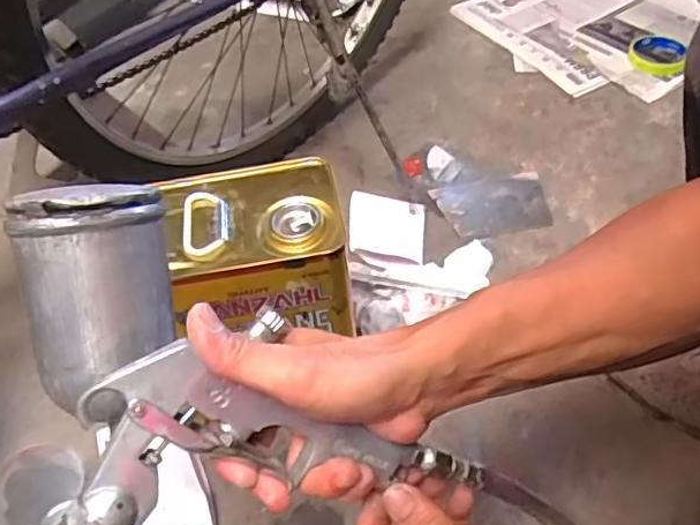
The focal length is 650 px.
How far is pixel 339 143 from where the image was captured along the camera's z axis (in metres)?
0.958

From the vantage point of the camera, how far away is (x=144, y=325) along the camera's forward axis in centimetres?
33.8

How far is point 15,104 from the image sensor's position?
53.6cm

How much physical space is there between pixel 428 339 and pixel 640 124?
2.399 ft

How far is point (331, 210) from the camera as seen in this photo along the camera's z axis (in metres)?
0.502

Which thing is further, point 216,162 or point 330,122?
point 330,122

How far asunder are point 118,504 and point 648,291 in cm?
28.7

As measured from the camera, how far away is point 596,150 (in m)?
0.896

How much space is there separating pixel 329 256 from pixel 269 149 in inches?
19.03

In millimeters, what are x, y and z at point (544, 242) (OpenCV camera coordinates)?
(237, -24, 801)

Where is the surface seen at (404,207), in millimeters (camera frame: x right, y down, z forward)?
(69, -71, 833)

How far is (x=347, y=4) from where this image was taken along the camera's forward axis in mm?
1151

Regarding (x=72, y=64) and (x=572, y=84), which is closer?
(x=72, y=64)

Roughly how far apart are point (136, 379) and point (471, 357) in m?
0.165

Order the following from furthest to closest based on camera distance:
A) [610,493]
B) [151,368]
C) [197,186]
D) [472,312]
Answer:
[610,493]
[197,186]
[472,312]
[151,368]

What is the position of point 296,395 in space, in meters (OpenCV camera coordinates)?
(-0.024, 0.061, 0.299)

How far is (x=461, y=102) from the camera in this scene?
99.1 cm

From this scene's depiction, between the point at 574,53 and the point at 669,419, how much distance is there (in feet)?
2.076

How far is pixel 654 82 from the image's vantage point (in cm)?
95.8

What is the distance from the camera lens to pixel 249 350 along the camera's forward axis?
0.302 metres

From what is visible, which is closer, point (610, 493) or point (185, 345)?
point (185, 345)

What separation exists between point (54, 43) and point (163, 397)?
1.914 feet

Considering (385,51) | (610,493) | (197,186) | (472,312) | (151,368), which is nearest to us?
(151,368)
